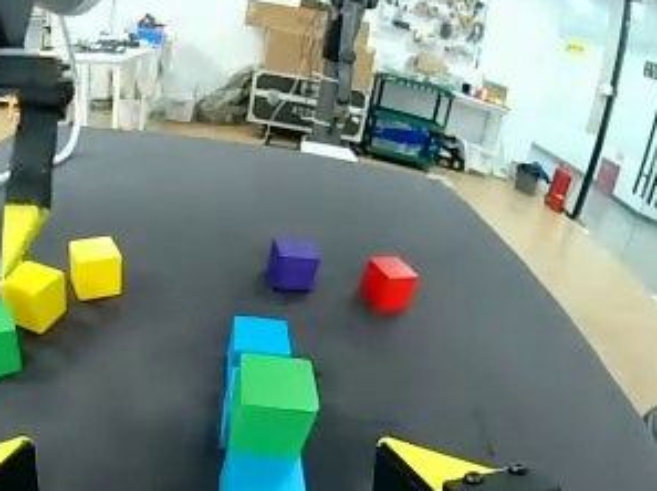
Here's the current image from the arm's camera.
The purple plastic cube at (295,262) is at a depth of 0.342 m.
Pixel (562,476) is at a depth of 0.238 m.
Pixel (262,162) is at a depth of 0.620 m.
